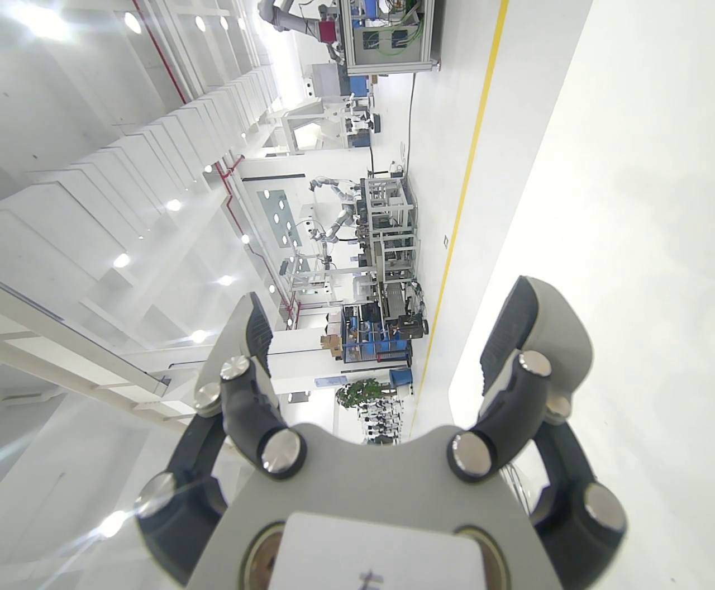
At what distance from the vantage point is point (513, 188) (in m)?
1.503

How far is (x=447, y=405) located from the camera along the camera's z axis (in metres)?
3.355

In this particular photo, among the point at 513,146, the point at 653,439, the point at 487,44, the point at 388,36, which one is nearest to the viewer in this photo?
the point at 653,439

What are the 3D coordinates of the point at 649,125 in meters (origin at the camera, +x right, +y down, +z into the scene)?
(0.208, -0.115, 0.190)

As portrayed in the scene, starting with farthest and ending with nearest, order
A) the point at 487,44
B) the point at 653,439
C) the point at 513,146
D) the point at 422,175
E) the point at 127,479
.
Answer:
the point at 127,479 > the point at 422,175 > the point at 487,44 > the point at 513,146 > the point at 653,439

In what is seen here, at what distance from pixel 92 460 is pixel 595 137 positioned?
22.439 feet

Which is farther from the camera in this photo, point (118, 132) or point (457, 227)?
point (118, 132)

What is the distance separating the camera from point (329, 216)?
653.2cm

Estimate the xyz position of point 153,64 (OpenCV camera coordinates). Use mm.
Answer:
(-3684, -3449, 4045)

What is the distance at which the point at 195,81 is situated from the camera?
4482 mm

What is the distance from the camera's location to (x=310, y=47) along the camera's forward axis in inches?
206.98

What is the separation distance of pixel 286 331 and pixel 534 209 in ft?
22.643

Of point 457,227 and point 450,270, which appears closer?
point 457,227

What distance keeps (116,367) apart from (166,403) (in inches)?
50.78

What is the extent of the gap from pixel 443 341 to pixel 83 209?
4.817 meters

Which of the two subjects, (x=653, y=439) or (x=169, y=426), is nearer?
(x=653, y=439)

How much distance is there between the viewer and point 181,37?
13.622ft

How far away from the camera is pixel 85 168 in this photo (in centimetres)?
295.8

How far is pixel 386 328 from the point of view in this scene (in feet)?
16.898

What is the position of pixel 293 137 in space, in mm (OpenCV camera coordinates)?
(-2114, -3416, 6122)

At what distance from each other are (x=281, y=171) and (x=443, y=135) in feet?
16.399

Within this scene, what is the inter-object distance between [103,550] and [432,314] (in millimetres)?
5953

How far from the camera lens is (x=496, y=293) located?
45.2 centimetres
